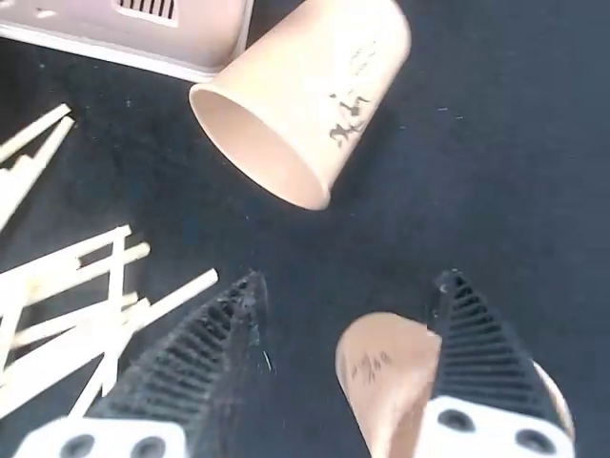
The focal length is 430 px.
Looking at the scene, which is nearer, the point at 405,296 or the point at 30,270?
the point at 30,270

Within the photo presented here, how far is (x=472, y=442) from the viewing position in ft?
0.24

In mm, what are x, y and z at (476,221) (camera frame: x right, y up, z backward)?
(94, 4, -253)

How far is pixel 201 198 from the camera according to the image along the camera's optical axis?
0.22 m

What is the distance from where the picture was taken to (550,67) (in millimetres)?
263

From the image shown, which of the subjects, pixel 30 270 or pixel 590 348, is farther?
pixel 590 348

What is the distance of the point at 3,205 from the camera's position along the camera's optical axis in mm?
195

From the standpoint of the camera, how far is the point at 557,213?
10.47 inches

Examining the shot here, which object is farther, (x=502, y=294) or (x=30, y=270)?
(x=502, y=294)

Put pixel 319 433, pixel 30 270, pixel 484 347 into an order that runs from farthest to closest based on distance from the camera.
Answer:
pixel 319 433
pixel 30 270
pixel 484 347

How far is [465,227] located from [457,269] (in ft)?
0.08

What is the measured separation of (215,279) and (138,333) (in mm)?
44

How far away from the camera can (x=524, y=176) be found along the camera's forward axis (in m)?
0.26

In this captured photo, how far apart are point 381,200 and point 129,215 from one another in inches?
5.15

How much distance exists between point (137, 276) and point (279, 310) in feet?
0.24

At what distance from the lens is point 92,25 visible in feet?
0.64

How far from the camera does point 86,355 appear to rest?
204 millimetres

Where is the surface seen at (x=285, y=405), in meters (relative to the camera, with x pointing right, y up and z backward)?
(-0.016, -0.093, -0.228)

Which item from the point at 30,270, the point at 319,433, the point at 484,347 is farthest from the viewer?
the point at 319,433

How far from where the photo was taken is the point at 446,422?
77 millimetres

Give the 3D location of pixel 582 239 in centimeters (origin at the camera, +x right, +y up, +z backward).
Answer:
(16.8, -0.7, -27.1)

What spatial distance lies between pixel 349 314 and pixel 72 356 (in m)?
0.14

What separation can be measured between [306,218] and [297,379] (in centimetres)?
8.5
